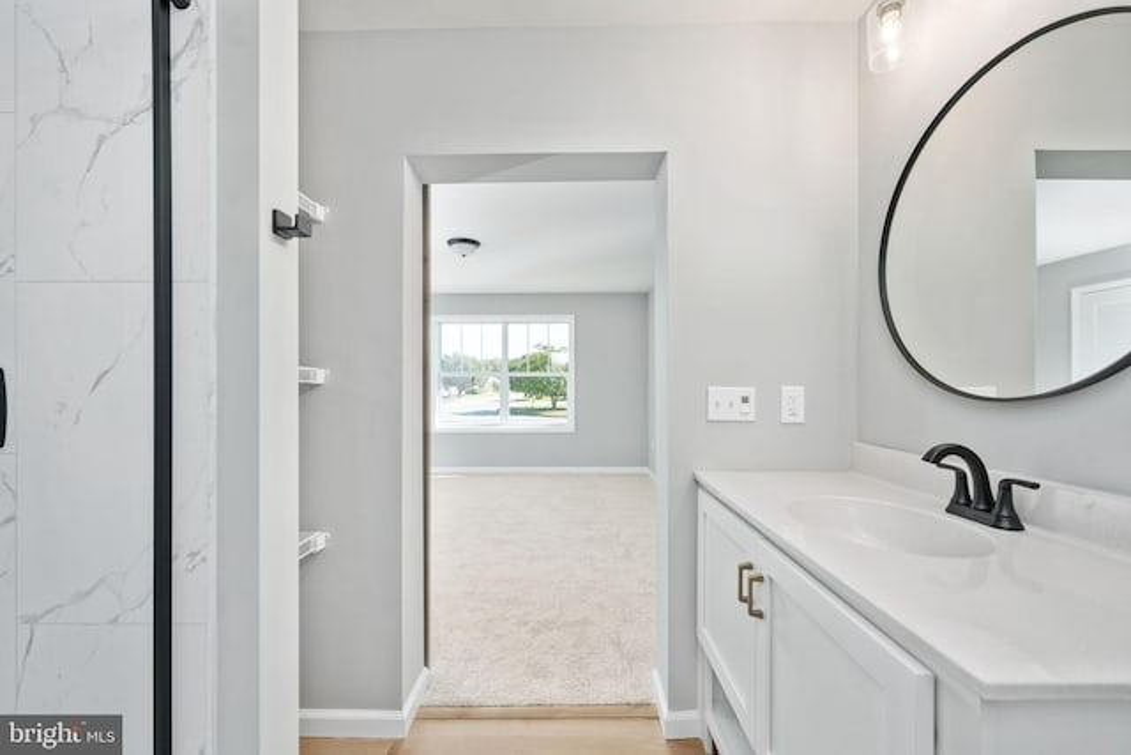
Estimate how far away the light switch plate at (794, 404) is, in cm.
182.9
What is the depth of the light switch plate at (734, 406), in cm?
182.1
